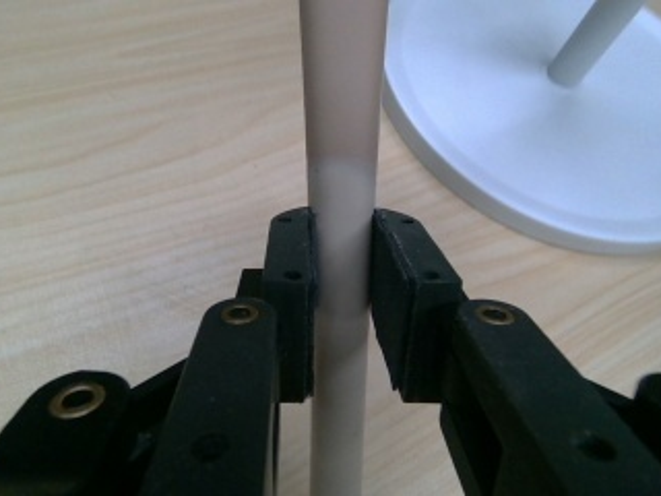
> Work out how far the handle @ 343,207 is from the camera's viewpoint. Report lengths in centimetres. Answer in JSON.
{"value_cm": 9.5}
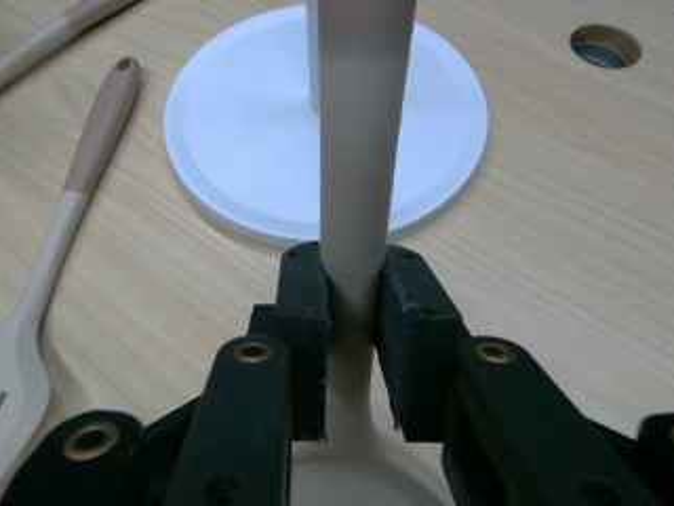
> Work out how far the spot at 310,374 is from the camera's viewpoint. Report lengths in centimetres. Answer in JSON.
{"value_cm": 7.3}
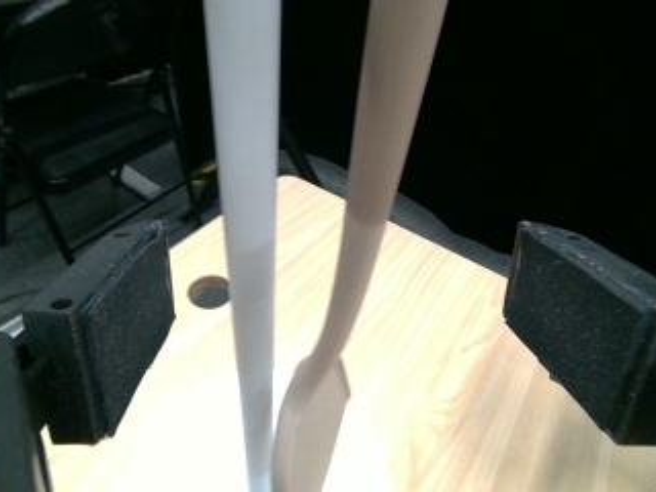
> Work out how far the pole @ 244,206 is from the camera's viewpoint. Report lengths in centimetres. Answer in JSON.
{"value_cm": 14.7}
